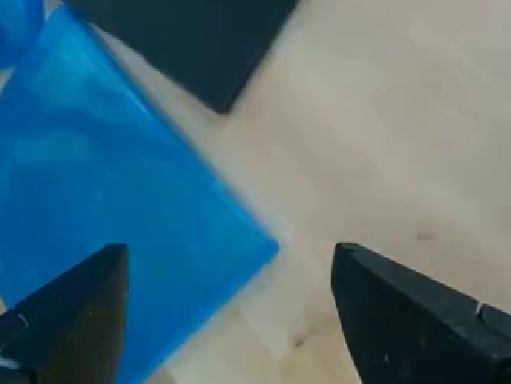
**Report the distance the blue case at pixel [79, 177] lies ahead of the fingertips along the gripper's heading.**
153mm

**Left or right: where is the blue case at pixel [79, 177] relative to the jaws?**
left

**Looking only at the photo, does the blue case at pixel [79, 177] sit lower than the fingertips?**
no

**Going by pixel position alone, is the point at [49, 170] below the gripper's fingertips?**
no

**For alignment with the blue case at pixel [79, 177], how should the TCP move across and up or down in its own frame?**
72mm to the left; 32mm down

